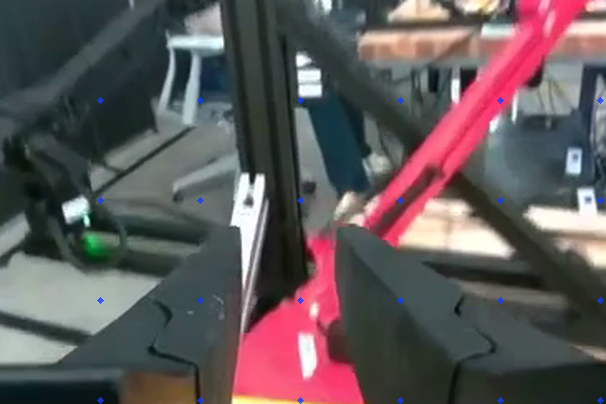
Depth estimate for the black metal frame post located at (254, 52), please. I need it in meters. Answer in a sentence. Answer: In camera coordinates, the black metal frame post located at (254, 52) has a depth of 0.353 meters.
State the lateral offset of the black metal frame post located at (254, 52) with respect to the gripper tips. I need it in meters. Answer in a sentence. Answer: Centering the tool tip on the black metal frame post located at (254, 52) calls for a sideways translation of 0.007 meters to the left.
